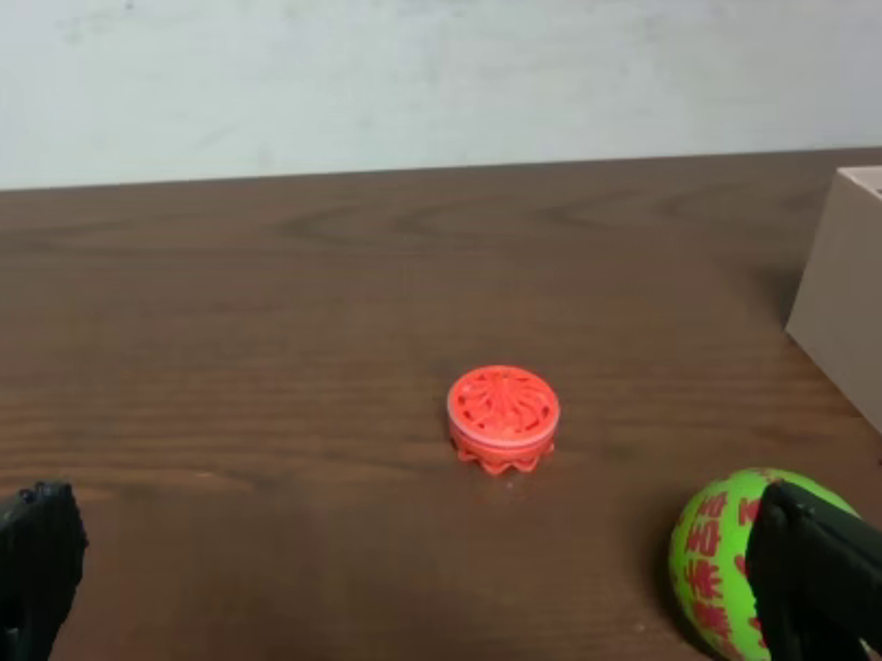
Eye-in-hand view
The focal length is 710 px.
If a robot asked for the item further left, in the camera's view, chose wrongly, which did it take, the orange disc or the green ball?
The green ball.
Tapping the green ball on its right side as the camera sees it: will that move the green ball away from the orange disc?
No.
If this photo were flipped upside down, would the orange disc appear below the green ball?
Yes.
